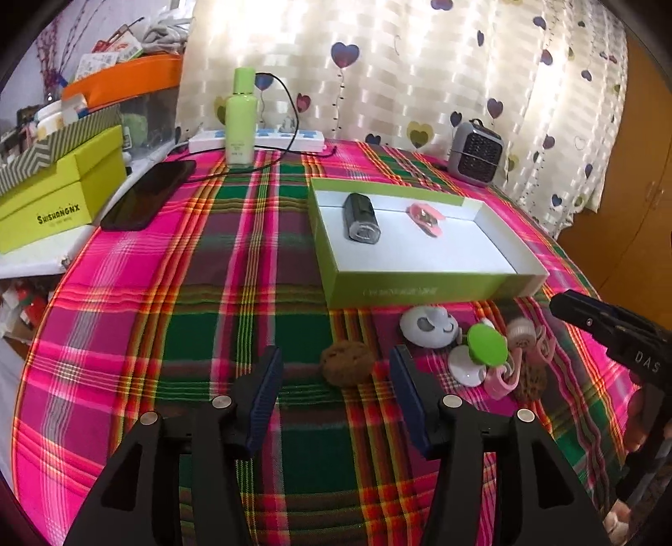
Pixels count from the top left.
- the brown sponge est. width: 3 centimeters.
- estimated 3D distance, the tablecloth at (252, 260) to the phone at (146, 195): 19 centimeters.
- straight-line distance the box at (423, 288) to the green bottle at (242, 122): 31 centimeters.
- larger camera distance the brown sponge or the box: The box.
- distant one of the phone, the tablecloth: The phone.
